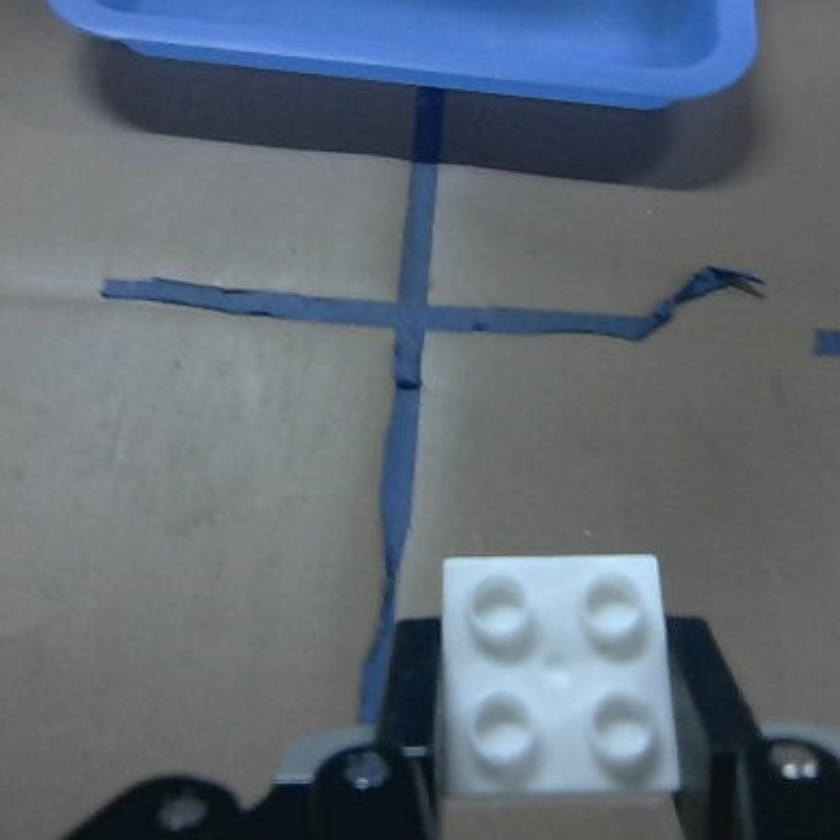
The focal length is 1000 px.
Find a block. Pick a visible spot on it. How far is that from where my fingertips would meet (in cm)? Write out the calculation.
Where the fingertips would meet: pixel (552, 690), depth: about 16.0 cm
Block: pixel (555, 650), depth: about 14.1 cm
Ahead = object depth - fingertip depth = 14.1 - 16.0 = -1.9 cm
Right of the fingertips: about -0.1 cm
Down from the fingertips: about -1.3 cm
Total distance = sqrt(ahead^2 + right^2 + down^2) = sqrt((-1.9)^2 + (-0.1)^2 + (-1.3)^2) = 2.3 cm
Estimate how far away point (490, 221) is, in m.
0.358
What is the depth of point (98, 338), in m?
0.324
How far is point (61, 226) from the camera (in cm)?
34.7
